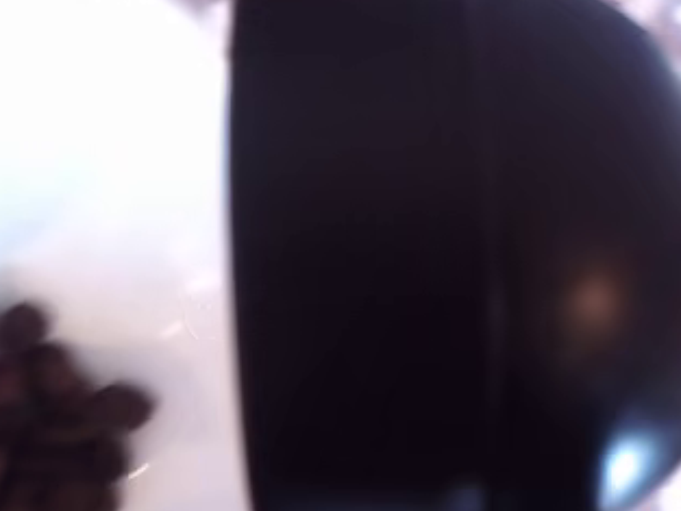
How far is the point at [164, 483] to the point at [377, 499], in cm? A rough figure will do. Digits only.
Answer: 12
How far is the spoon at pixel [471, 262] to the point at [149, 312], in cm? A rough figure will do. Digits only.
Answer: 12
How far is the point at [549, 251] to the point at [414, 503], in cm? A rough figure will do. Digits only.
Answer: 2
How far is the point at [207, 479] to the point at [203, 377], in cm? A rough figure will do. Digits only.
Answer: 2
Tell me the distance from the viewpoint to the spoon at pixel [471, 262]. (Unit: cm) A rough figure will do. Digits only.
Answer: 6
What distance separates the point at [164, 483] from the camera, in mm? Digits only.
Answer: 176
